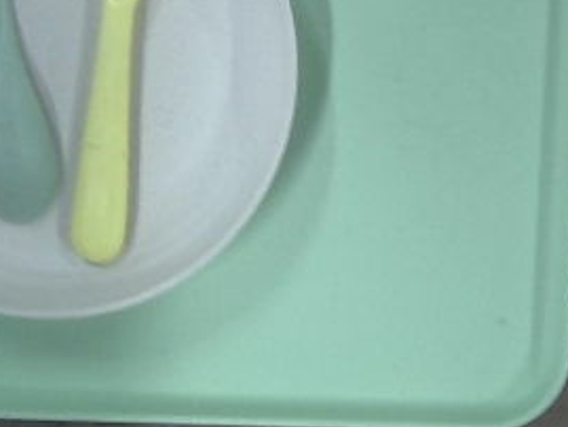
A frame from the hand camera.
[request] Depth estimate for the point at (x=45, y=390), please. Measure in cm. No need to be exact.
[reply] That's 42 cm.
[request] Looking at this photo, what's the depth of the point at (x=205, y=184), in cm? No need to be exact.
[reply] The depth is 41 cm.
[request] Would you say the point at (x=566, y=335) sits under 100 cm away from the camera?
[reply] Yes.
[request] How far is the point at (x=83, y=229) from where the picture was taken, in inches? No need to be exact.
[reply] Close to 16 in.
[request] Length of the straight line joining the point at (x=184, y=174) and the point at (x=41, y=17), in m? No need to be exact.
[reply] Best guess: 0.08 m.
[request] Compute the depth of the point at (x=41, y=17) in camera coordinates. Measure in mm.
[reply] Its depth is about 409 mm.
